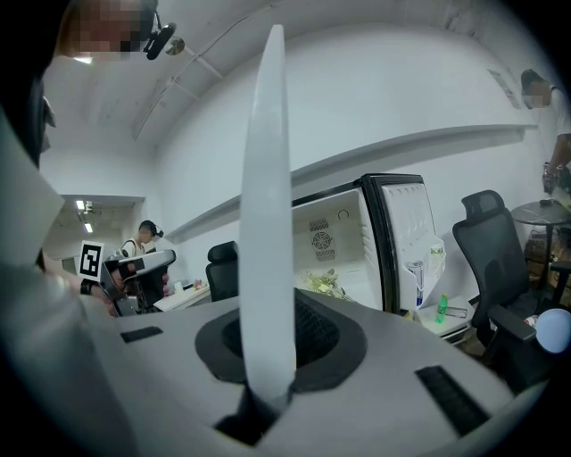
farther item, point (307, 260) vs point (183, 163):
point (183, 163)
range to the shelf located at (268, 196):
6.2 centimetres
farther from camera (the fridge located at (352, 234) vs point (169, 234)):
point (169, 234)
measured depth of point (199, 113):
114.8 centimetres
